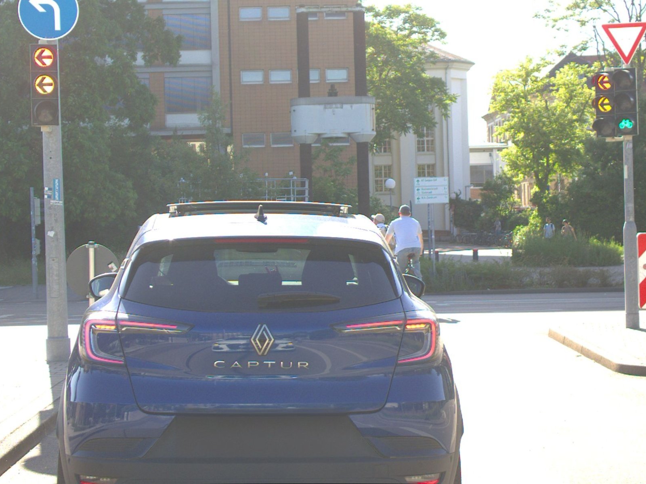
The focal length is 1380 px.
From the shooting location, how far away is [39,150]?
52.5 metres

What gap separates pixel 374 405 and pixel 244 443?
22.5 inches

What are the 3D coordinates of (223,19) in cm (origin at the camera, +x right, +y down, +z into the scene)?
(-573, -1272, 7943)

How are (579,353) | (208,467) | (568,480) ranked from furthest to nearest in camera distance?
(579,353) → (568,480) → (208,467)

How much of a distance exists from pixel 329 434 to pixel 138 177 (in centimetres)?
5017

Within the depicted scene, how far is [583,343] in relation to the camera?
15984 millimetres

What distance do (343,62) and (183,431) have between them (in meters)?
74.7

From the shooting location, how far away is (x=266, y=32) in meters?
79.4

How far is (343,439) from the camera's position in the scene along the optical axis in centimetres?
572

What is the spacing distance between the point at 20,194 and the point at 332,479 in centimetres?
4664

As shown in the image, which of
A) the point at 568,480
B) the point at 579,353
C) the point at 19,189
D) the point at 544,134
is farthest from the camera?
the point at 544,134

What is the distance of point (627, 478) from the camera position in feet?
27.1

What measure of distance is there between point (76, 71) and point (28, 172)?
6.03 m

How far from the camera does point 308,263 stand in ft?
19.5

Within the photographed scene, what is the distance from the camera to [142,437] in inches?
222

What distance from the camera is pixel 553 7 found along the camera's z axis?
68.5 meters

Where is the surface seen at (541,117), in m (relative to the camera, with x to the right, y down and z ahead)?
(11.99, -6.79, 75.98)

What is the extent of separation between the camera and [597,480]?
8.19 meters

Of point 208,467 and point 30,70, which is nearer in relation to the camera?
point 208,467

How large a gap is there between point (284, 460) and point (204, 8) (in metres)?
75.4

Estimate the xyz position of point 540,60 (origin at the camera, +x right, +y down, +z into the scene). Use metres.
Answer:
(11.31, -9.38, 71.95)

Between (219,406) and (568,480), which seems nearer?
(219,406)

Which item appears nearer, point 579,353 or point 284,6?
point 579,353
